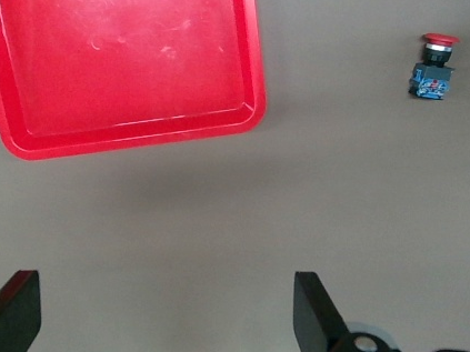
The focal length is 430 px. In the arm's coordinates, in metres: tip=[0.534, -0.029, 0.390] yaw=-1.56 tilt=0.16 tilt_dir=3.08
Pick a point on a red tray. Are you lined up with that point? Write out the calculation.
Red tray: at (115, 30)
Where the gripper would land: (191, 90)
Gap right in the image ~ -0.091 m
Gap up in the image ~ 0.076 m
Image right, in the arm's axes = (cos(yaw), sin(yaw)) = (cos(-1.56), sin(-1.56)) = (0.011, -1.000)
Image up, in the arm's axes = (-sin(yaw), cos(yaw)) = (1.000, 0.011)
Move = gap right * image right + gap up * image up = -0.091 * (0.011, -1.000) + 0.076 * (1.000, 0.011) = (0.075, 0.092) m
Goal = tip + move = (0.534, -0.029) + (0.075, 0.092) = (0.609, 0.063) m
Length of the move = sqrt(0.075**2 + 0.092**2) = 0.119 m
Lined up (within 0.02 m)? 0.119 >= 0.02, so no
